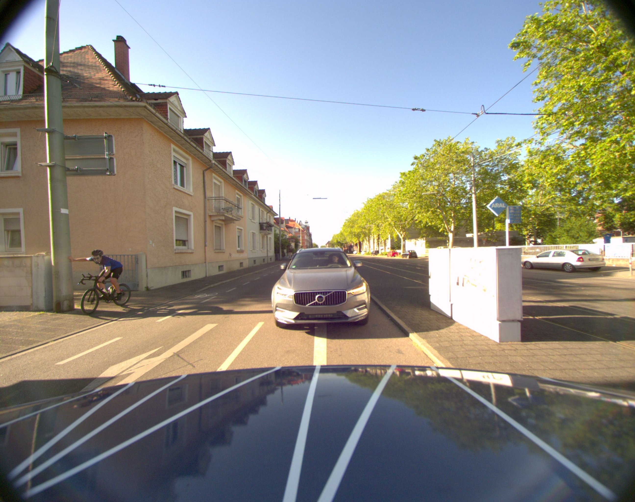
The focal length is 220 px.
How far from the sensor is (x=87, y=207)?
30.2 ft

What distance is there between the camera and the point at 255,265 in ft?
80.1

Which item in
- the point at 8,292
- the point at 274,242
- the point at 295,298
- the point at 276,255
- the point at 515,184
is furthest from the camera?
the point at 276,255

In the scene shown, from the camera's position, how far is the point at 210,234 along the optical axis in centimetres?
1484

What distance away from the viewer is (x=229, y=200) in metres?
18.1

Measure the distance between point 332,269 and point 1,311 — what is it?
28.6 ft

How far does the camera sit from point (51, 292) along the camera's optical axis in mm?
5750

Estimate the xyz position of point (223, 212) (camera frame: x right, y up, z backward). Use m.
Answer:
(-6.97, 3.03, -16.34)

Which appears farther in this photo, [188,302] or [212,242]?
[212,242]

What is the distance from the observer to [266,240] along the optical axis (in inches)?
1161

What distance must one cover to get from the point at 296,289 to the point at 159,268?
355 inches

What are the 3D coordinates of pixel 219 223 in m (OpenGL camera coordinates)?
(-7.15, 2.14, -16.00)

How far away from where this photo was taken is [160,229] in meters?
10.2

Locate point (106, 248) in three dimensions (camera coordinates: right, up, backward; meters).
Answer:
(-8.77, 0.20, -9.23)

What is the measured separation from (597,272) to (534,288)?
10.5m

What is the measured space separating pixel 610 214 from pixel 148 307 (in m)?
61.8

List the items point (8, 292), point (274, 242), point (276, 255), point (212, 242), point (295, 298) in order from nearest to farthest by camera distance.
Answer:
point (295, 298), point (8, 292), point (212, 242), point (274, 242), point (276, 255)

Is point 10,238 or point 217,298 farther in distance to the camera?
point 10,238

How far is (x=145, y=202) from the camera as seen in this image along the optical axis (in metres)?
9.30

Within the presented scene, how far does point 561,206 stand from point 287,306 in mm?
64465

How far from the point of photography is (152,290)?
9433 millimetres

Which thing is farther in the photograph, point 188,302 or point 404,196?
point 404,196

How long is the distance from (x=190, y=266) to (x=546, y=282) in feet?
55.7
